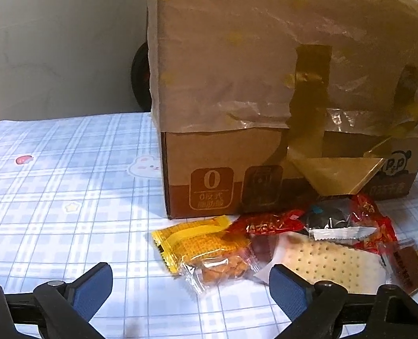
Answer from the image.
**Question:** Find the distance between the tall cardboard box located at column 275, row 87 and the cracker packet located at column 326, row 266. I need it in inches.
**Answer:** 5.1 in

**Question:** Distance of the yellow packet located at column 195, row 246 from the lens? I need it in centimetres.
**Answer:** 21.1 cm

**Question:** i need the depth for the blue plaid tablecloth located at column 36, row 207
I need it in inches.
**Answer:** 10.2 in

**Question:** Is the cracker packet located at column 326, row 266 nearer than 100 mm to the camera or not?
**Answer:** no

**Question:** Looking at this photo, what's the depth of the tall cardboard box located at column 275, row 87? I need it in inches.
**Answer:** 7.6 in

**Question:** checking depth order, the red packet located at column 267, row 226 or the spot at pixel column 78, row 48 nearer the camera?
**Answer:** the red packet located at column 267, row 226

